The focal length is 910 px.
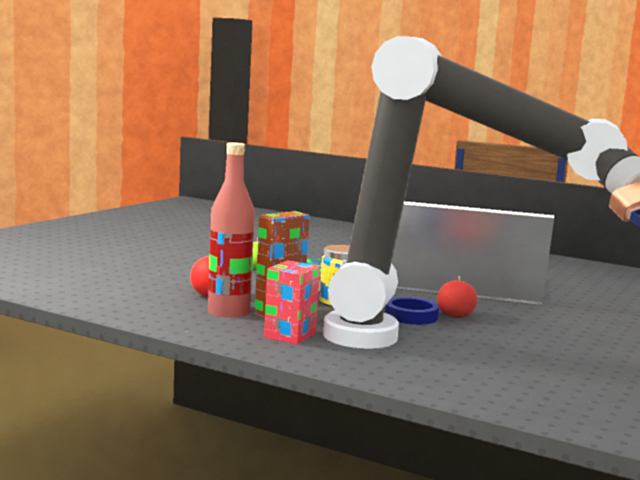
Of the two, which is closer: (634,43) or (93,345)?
(93,345)

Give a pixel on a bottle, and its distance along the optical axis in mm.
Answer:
(231, 242), 1566 mm

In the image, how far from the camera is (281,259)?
158.4 cm

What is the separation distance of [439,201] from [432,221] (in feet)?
2.23

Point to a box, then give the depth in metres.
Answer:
[291, 301], 1.461 metres

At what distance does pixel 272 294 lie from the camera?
4.835 feet

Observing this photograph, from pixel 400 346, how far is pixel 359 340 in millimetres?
79

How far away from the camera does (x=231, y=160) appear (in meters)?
1.56

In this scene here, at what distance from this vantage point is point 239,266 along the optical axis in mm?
1580

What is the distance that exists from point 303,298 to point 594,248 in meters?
1.04

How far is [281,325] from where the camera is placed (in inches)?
58.11

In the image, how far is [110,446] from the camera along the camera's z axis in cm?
262.8

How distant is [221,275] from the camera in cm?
158.1

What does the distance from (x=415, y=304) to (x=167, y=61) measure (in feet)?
10.83

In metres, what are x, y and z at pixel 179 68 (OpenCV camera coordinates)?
(-0.730, -0.891, 4.713)

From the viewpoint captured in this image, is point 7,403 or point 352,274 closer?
point 352,274

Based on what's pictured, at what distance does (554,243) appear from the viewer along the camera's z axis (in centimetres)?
227.9

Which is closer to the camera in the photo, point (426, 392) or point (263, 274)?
point (426, 392)

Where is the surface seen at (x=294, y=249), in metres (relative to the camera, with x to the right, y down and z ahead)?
(-0.045, 0.017, 1.601)
